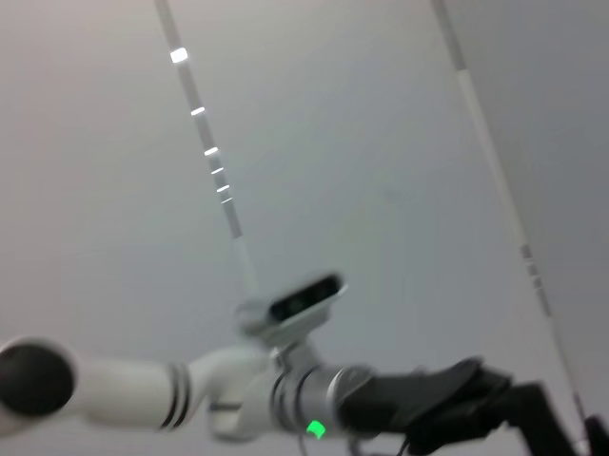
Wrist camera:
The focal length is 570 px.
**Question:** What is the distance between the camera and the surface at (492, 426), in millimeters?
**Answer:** Looks like 362 millimeters.

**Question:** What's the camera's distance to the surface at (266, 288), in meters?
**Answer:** It's 0.80 meters away.

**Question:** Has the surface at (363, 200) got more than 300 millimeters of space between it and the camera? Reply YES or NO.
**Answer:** YES

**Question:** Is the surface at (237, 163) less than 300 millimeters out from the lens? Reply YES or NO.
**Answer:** NO

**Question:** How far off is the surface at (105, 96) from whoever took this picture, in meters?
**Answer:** Around 0.79 meters.

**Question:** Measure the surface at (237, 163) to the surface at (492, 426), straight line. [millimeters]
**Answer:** About 538 millimeters.

